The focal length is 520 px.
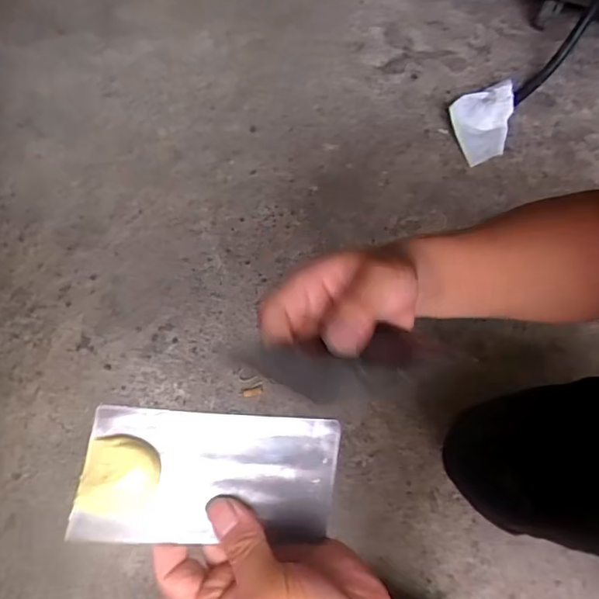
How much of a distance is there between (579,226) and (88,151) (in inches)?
40.26

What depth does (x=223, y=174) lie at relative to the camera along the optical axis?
3.569 ft

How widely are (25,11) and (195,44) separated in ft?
1.745

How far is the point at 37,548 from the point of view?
2.483 ft

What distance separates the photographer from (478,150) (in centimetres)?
107.0

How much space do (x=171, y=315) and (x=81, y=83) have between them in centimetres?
71.0

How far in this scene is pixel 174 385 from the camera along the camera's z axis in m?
0.870

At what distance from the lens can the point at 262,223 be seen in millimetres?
1039

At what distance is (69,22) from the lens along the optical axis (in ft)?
4.620

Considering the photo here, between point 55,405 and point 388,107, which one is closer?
point 55,405

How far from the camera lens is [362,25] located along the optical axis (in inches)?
51.73

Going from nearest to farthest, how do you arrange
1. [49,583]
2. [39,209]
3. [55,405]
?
1. [49,583]
2. [55,405]
3. [39,209]

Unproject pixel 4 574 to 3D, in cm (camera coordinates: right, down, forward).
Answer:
(-42.1, 39.3, 74.7)

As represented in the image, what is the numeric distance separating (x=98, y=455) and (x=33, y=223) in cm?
90.0

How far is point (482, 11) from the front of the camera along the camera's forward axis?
1.316 meters

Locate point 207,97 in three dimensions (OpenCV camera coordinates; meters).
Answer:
(-0.212, -0.465, 1.205)

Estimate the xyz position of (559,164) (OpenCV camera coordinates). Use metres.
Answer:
(0.532, -0.276, 1.073)

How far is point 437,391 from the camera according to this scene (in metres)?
0.895

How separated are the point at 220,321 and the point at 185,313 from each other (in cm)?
6.6

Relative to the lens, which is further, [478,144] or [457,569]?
[478,144]

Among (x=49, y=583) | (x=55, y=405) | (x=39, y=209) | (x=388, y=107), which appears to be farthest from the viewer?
(x=388, y=107)

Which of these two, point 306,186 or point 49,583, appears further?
point 306,186

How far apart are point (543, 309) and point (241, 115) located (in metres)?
0.925
